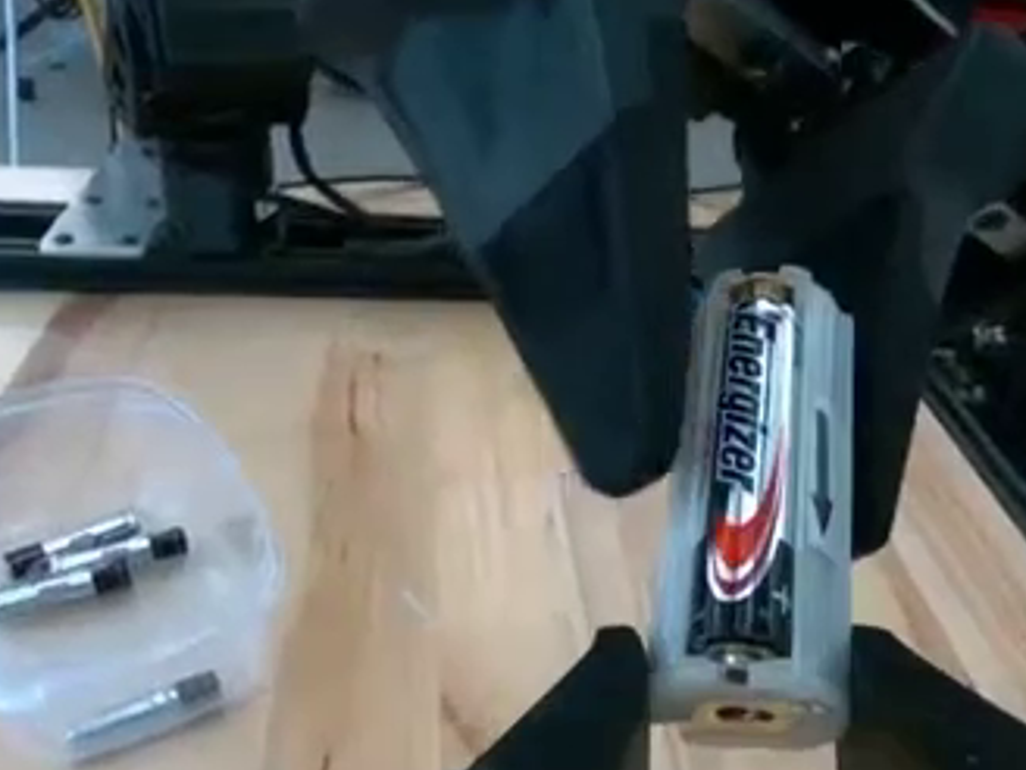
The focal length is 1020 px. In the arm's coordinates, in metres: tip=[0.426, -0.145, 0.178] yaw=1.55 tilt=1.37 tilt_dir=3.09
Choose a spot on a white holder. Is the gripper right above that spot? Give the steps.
White holder: at (742, 683)
Going straight down, the gripper lands at: (743, 670)
Offset right in the image ~ -0.003 m
Offset up in the image ~ -0.011 m
Image right, in the arm's axes = (cos(yaw), sin(yaw)) = (cos(1.55), sin(1.55)) = (0.021, 1.000)
Image up, in the arm's axes = (-sin(yaw), cos(yaw)) = (-1.000, 0.021)
Move = offset right * image right + offset up * image up = -0.003 * (0.021, 1.000) + (-0.011) * (-1.000, 0.021) = (0.011, -0.003) m
Target = tip + move = (0.426, -0.145) + (0.011, -0.003) = (0.437, -0.148) m
Distance to move = sqrt(0.011**2 + (-0.003)**2) = 0.011 m
Lined up (within 0.02 m)? 0.011 < 0.02, so yes
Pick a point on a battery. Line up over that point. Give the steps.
Battery: at (758, 471)
Going straight down, the gripper lands at: (743, 670)
Offset right in the image ~ -0.001 m
Offset up in the image ~ 0.010 m
Image right, in the arm's axes = (cos(yaw), sin(yaw)) = (cos(1.55), sin(1.55)) = (0.021, 1.000)
Image up, in the arm's axes = (-sin(yaw), cos(yaw)) = (-1.000, 0.021)
Move = offset right * image right + offset up * image up = -0.001 * (0.021, 1.000) + 0.010 * (-1.000, 0.021) = (-0.010, -0.001) m
Target = tip + move = (0.426, -0.145) + (-0.010, -0.001) = (0.416, -0.146) m
Distance to move = sqrt((-0.010)**2 + (-0.001)**2) = 0.010 m
Lined up before the move (within 0.02 m)? 0.010 < 0.02, so yes
